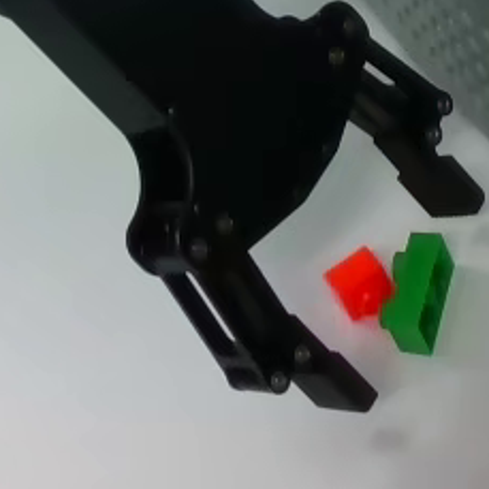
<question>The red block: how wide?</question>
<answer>1.7 centimeters</answer>
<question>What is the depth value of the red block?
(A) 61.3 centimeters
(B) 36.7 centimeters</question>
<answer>B</answer>
